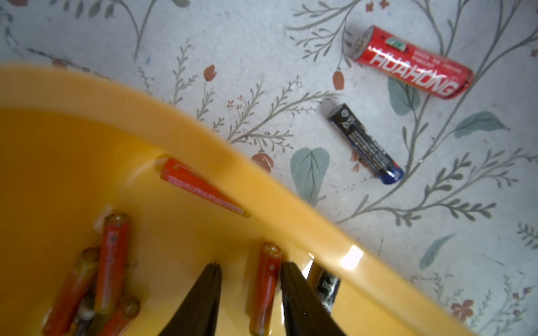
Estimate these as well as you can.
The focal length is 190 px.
To face the red battery at [426, 70] head-on, the hand should translate 76 millimeters right and 86 millimeters up.
Looking down the gripper's axis, the fingertips are behind the dark battery at [342, 118] by 24 millimeters.
Measured along the approach axis, the fingertips are short of the red battery at [426, 70] by 30 millimeters.
Getting the TCP in line with the dark battery at [342, 118] takes 40 millimeters right and 67 millimeters up.
From the lens, the orange battery at [79, 280] is about 88 millimeters away.
